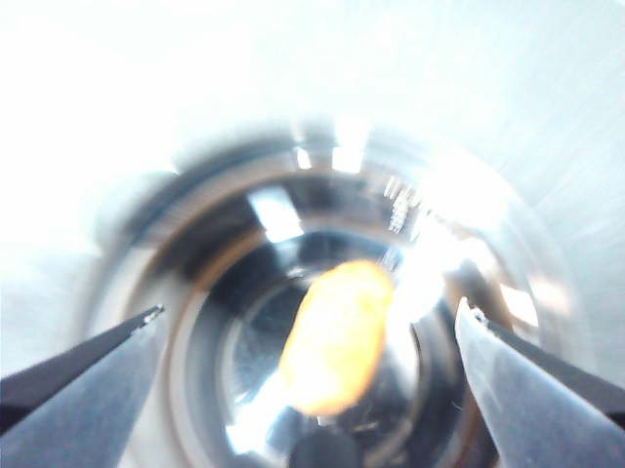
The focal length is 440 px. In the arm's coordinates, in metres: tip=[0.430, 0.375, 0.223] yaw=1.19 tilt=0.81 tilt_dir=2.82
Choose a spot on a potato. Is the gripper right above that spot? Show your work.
Potato: at (335, 341)
Going straight down, the gripper lands at: (329, 367)
Gap right in the image ≈ 0.003 m
Gap up in the image ≈ 0.013 m
Image right, in the arm's axes = (cos(yaw), sin(yaw)) = (cos(1.19), sin(1.19)) = (0.372, 0.928)
Image up, in the arm's axes = (-sin(yaw), cos(yaw)) = (-0.928, 0.372)
Move = gap right × image right + gap up × image up = 0.003 × (0.372, 0.928) + 0.013 × (-0.928, 0.372) = (-0.011, 0.008) m
New position = tip + move = (0.430, 0.375) + (-0.011, 0.008) = (0.419, 0.383) m
Distance to move = √((-0.011)² + 0.008²) = 0.014 m
Lined up (within 0.02 m)? 0.014 < 0.02, so yes
